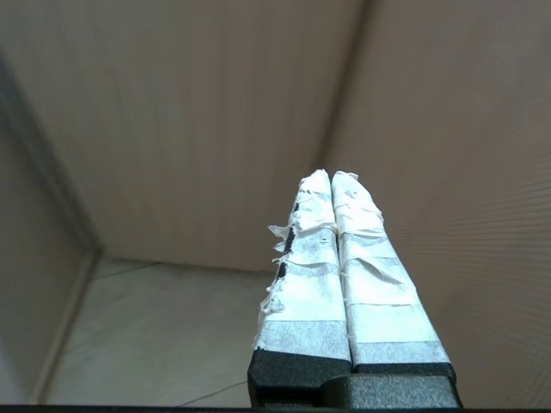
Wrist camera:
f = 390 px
Between the spot at 177,221 and the spot at 164,263, the object deeper in the scene is the spot at 164,263.
Weighing the spot at 74,280 against the spot at 119,121 for camera distance, the nearer is the spot at 119,121.
From the lens, the spot at 319,43 is about 43.1 centimetres away.
From where the picture was taken, the spot at 97,270 is about 96.4 centimetres away.
